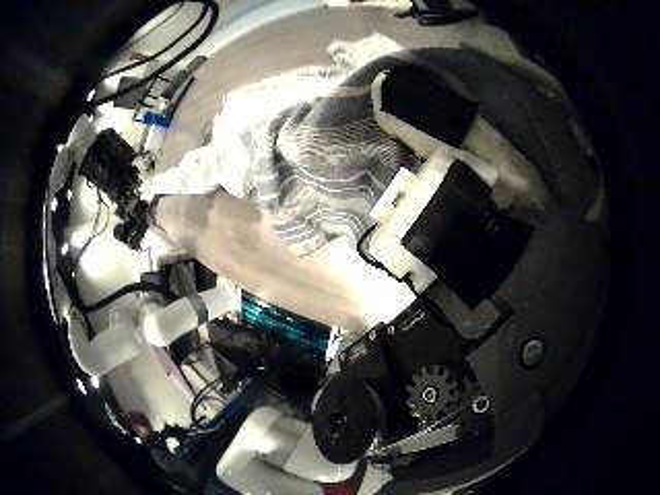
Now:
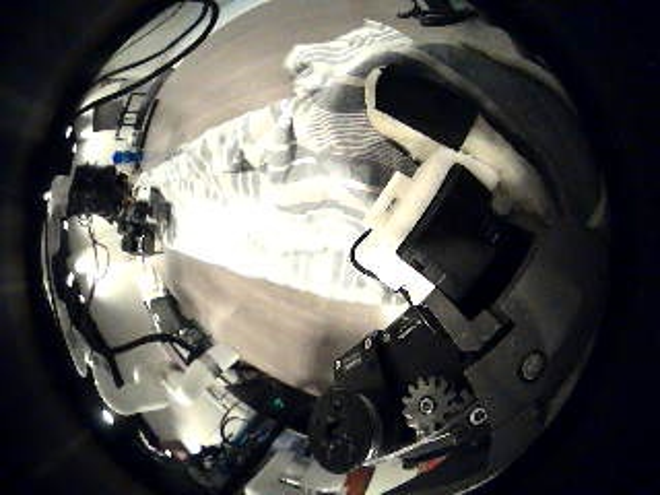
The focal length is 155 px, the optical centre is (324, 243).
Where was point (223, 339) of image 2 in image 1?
[223, 266]
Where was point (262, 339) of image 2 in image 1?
[273, 238]
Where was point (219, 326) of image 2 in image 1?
[223, 247]
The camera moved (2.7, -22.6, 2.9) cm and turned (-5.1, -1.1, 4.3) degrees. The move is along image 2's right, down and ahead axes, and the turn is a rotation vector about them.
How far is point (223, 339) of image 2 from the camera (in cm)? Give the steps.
Same point in image 1: (223, 266)
Lens distortion: too large to triangulate
Depth by eye ≈ 35.0 cm
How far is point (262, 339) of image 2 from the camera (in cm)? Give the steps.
Same point in image 1: (273, 238)
Lens distortion: too large to triangulate
Depth by eye ≈ 27.4 cm
